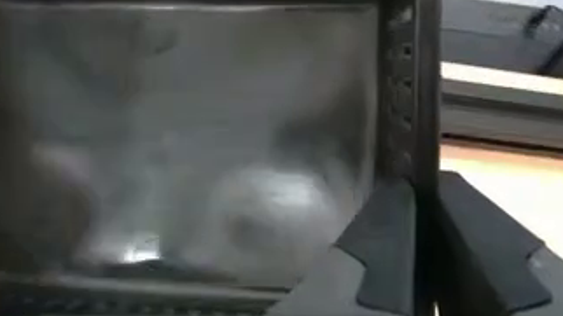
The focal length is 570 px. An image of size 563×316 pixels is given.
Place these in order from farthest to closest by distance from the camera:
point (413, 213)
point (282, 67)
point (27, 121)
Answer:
point (27, 121) → point (282, 67) → point (413, 213)

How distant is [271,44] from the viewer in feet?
0.61

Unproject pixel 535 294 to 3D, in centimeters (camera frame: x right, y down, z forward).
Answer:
(2.8, 1.5, 6.0)

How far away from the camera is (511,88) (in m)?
0.20

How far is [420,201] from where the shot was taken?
0.10 meters

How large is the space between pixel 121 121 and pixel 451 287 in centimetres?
14.4

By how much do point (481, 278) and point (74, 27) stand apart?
17.1 centimetres

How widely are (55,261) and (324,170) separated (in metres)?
0.10

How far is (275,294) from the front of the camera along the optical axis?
19.6cm

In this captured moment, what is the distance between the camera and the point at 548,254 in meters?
0.07

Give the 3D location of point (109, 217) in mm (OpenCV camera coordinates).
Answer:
(-56, 19, 202)

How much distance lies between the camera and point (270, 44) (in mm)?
186

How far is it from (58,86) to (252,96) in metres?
0.07

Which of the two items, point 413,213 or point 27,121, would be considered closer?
point 413,213

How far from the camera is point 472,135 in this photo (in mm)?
209

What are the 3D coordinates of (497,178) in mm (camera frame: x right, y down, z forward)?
(84, 8, 211)

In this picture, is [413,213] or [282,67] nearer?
[413,213]

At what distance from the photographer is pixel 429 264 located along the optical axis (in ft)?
0.31

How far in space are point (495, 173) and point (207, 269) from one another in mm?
112

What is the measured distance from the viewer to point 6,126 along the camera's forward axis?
0.21 meters

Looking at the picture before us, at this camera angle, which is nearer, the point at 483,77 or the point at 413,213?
the point at 413,213

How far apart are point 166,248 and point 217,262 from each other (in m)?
0.02

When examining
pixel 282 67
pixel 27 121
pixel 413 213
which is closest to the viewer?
pixel 413 213
